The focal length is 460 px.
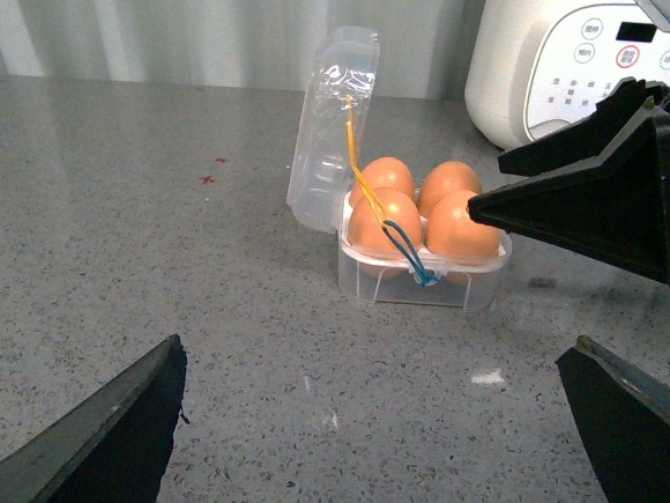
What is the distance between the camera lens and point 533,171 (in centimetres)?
25.0

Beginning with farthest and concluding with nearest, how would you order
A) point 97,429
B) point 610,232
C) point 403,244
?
point 403,244 > point 610,232 > point 97,429

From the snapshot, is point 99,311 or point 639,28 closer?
point 99,311

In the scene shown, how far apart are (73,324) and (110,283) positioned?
0.121ft

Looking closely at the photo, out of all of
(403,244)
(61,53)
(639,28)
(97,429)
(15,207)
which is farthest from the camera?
(61,53)

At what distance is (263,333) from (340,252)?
0.207 feet

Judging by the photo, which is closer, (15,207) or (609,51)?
(15,207)

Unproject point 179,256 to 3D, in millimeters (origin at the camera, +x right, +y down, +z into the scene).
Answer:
(-102, 3, 303)

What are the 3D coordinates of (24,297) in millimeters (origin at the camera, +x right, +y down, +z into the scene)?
(-176, 26, 259)

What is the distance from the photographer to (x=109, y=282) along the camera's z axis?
0.274m

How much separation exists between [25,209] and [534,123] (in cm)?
44.3

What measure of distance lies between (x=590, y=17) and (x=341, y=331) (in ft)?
1.148

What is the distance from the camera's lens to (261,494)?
0.171 metres

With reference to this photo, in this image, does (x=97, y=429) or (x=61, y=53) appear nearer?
(x=97, y=429)

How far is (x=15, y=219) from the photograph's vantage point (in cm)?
33.3

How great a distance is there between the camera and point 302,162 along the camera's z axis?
245 mm

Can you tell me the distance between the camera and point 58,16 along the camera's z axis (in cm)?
65.9

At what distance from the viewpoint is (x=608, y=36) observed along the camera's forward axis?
15.52 inches

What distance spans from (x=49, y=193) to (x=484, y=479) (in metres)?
0.373

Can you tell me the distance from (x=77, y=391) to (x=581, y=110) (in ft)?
1.483

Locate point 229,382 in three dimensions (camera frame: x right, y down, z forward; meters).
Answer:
(-0.050, 0.061, 0.215)

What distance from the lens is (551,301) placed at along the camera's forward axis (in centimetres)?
28.4

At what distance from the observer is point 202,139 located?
0.499 m
